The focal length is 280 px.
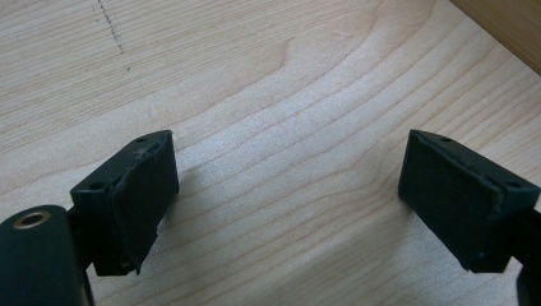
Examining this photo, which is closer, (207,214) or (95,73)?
(207,214)

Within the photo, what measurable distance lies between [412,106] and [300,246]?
0.07 m

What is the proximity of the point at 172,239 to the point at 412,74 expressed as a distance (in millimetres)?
118

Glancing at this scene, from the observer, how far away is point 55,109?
0.364 ft

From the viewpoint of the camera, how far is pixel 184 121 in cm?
10.9

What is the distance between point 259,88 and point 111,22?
8.1 centimetres

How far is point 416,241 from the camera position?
92 millimetres

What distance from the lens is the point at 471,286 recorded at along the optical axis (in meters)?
0.09

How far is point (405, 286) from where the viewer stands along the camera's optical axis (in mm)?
86

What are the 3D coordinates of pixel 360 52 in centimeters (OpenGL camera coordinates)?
(4.2, 4.6, -12.6)

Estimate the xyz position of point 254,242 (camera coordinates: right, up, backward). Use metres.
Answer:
(-0.005, -0.030, -0.091)

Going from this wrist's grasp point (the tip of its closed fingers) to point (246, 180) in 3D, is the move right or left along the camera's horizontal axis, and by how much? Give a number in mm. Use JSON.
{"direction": "left", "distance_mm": 19}

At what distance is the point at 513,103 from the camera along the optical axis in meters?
0.12

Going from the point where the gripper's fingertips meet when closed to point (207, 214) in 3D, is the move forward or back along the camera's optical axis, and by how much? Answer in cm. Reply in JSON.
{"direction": "back", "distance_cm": 1.8}

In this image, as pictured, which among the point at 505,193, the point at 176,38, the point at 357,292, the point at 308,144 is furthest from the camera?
the point at 176,38

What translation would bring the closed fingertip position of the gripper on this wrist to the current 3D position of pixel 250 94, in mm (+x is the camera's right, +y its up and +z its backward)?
(-18, 31, -3)

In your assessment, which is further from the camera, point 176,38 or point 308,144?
point 176,38

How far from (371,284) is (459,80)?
0.313ft

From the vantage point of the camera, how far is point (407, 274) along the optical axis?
8.7cm

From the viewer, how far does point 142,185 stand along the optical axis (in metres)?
0.07

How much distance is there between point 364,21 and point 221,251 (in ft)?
0.40

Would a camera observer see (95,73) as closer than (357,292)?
No

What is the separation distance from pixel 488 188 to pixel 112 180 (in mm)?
81

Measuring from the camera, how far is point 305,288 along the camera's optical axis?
85 millimetres

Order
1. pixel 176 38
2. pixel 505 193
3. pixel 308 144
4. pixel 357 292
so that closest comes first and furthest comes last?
pixel 505 193, pixel 357 292, pixel 308 144, pixel 176 38

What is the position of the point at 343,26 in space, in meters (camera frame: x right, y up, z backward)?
(0.036, 0.061, -0.133)

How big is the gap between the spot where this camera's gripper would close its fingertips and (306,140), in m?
0.01
